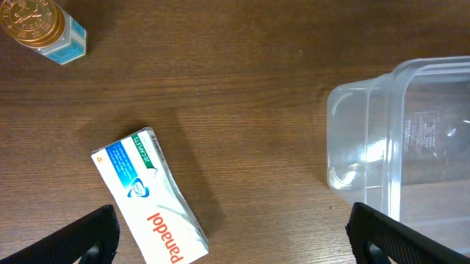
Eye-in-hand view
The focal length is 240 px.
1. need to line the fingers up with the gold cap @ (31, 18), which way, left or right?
Looks like left.
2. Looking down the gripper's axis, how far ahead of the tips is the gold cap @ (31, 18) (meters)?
About 0.12 m.
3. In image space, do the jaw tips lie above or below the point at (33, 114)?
The jaw tips appear below the point at (33, 114) in the picture.
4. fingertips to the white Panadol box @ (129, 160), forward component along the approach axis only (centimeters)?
Still 9 cm.
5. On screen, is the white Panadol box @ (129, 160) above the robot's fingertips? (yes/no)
Yes.
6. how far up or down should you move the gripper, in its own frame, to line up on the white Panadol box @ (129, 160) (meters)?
Shift 0.03 m down.
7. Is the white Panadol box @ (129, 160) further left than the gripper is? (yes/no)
Yes
